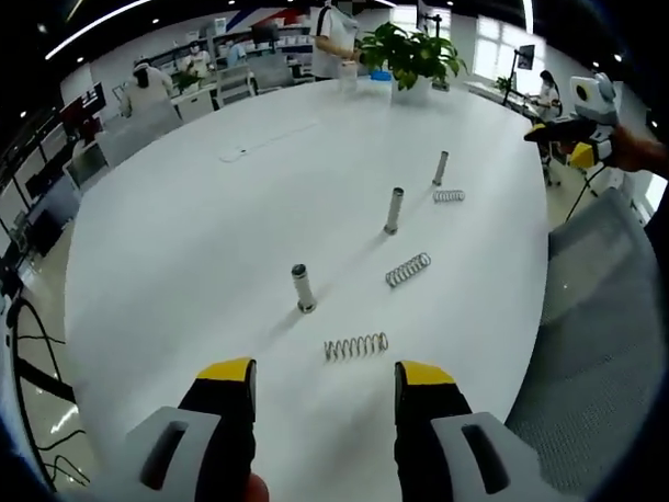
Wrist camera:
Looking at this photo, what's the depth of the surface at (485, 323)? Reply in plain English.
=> 7.5 inches.
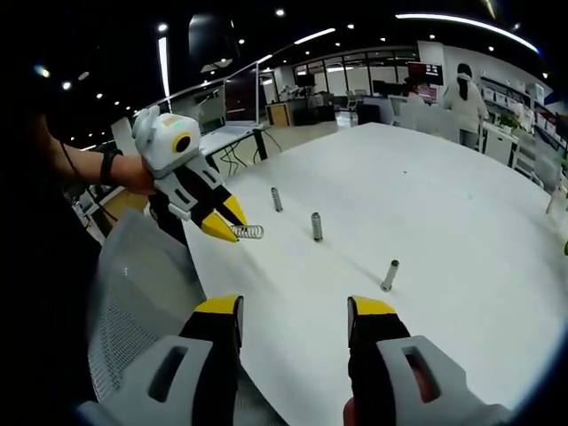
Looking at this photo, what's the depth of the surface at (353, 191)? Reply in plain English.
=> 17.3 inches.
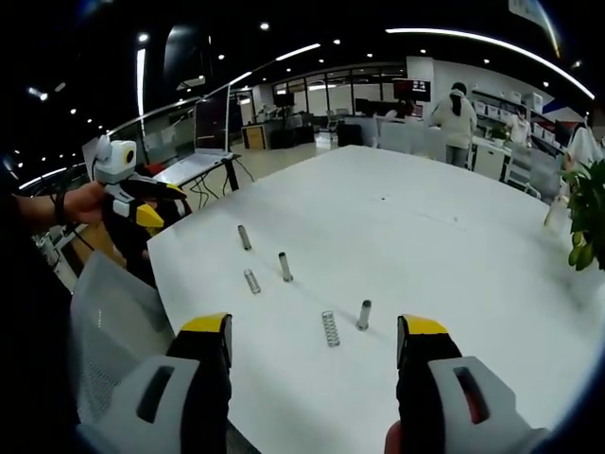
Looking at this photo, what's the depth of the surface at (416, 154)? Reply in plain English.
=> 43.4 inches.
